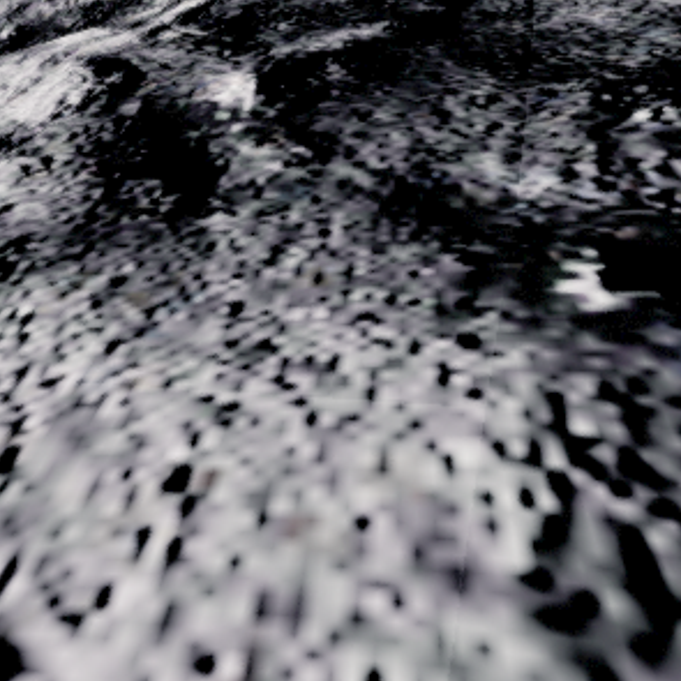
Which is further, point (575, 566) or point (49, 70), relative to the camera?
point (49, 70)

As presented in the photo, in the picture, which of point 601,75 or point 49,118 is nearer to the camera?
point 601,75

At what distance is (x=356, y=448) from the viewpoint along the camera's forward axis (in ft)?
2.67

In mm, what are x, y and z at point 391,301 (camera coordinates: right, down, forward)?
(68, -61, 1056)

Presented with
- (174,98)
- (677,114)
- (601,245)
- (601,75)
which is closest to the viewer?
(601,245)

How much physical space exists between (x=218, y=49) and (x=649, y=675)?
1.99 m

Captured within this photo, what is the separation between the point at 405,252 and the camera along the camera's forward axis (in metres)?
1.18

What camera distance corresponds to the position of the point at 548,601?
655 millimetres

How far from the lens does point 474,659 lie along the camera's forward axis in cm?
62

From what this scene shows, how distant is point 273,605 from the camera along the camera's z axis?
26.7 inches

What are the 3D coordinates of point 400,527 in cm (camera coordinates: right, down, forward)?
(5, 16, 73)

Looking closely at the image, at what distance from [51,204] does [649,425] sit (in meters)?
1.14

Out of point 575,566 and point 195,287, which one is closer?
point 575,566

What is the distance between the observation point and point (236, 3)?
8.31ft

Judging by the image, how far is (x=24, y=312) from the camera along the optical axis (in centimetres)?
113

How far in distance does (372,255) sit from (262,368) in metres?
0.32

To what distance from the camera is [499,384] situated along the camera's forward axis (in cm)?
87

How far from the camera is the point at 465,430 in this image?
81 centimetres

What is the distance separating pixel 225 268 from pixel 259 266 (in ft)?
0.19

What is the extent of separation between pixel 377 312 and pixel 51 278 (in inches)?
22.2

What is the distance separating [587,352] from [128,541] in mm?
543

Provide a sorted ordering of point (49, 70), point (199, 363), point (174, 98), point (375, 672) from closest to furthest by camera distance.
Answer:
1. point (375, 672)
2. point (199, 363)
3. point (174, 98)
4. point (49, 70)

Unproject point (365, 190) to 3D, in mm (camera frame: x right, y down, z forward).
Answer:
(46, -284, 1366)
